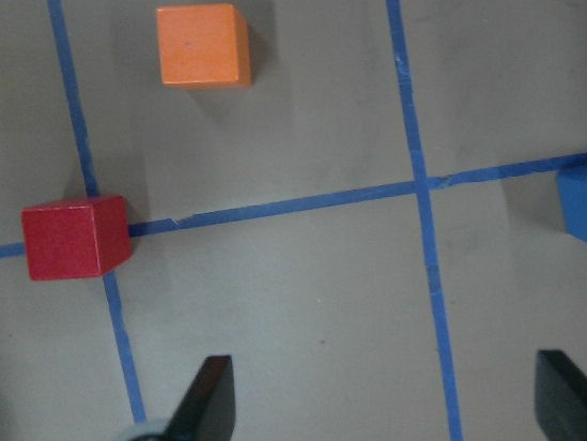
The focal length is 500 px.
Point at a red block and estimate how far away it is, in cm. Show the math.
Location: (77, 238)
Endpoints: (71, 199), (82, 277)
Apparent size = sqrt((82 - 71)^2 + (277 - 199)^2) = 79 px
Physical size: about 5.2 cm
Depth = focal length * physical size / apparent size = 500 * 5.2 / 79 = 32.9 cm
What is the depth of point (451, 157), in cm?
37.5
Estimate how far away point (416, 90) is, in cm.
36.9
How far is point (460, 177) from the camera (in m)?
0.377
